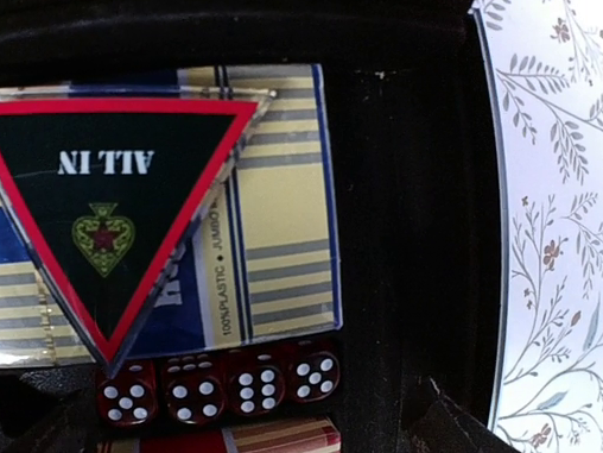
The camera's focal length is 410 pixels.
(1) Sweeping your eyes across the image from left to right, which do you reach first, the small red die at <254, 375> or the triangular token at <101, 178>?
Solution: the triangular token
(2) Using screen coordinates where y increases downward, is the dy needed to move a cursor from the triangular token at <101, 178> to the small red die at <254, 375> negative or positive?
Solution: positive
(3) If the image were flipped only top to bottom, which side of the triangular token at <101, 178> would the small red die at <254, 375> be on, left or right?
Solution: right
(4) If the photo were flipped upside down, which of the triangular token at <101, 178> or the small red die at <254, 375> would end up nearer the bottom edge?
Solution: the triangular token
